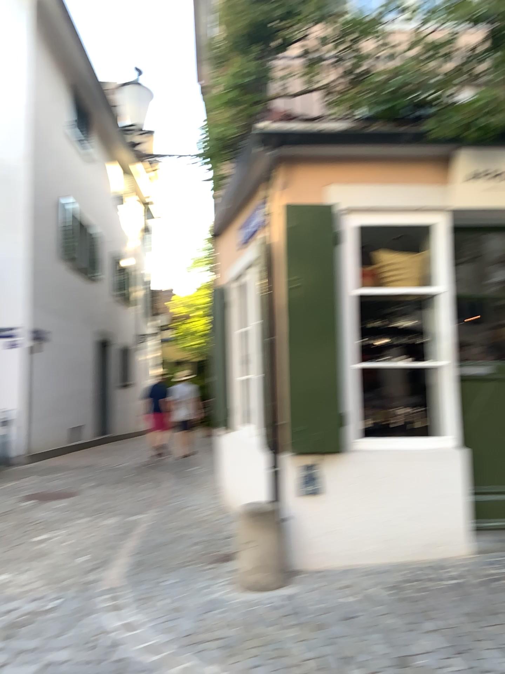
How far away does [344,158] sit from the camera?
155 inches

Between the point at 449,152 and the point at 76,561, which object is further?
the point at 76,561

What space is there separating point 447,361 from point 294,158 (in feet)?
5.82

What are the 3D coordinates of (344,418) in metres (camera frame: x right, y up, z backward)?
(0.62, -0.59, -3.72)

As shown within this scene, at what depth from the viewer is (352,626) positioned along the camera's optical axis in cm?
279

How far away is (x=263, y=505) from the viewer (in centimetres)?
354

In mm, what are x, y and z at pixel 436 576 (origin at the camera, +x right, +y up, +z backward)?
(1122, -1494, -3391)

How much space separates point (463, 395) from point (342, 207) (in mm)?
1656

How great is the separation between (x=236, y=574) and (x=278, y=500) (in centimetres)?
57

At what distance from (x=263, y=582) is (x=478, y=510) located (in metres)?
1.86

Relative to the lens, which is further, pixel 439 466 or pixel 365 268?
pixel 365 268

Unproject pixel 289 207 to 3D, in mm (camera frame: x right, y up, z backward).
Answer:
(262, 840, -3867)

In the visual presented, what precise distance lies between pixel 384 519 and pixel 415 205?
2168 mm

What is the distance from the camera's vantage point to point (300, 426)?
370 cm

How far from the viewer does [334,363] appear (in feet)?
12.2

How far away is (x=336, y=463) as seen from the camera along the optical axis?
375 centimetres

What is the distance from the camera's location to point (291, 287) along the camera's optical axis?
3.76 metres

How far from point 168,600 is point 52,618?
645 millimetres

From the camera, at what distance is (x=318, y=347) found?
12.3ft

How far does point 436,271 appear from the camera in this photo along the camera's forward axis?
3.96m
